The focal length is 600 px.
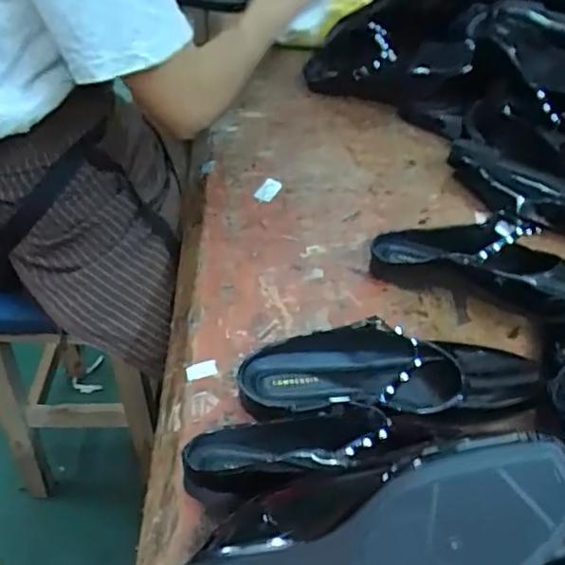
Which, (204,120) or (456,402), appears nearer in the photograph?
(456,402)

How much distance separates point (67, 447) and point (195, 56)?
0.830 m

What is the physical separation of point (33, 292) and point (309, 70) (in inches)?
19.45

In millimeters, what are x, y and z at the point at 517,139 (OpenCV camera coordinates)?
(299, -182, 771)

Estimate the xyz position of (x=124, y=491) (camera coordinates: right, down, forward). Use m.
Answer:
(-0.298, 0.395, 1.142)

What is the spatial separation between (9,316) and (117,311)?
0.584 ft

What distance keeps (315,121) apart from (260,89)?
0.110 meters

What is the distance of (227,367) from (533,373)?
0.846 ft

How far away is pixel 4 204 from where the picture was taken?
2.135 ft

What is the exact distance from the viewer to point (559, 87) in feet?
2.312

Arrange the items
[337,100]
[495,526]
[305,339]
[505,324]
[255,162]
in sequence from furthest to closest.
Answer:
[337,100]
[255,162]
[505,324]
[305,339]
[495,526]

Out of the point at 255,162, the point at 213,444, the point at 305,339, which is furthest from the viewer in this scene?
the point at 255,162

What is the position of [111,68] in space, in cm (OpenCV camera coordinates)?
(-14.9, -18.6, 52.7)

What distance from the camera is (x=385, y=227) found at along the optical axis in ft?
2.170

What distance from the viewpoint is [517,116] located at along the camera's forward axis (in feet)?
2.456

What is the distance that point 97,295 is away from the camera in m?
0.685

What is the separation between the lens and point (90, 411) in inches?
39.17

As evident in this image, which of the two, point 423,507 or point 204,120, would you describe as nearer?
point 423,507

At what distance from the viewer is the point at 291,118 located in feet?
2.689

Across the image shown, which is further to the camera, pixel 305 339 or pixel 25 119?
pixel 25 119

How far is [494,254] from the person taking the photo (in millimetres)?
549

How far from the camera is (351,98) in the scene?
892mm

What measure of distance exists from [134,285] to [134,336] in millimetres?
57
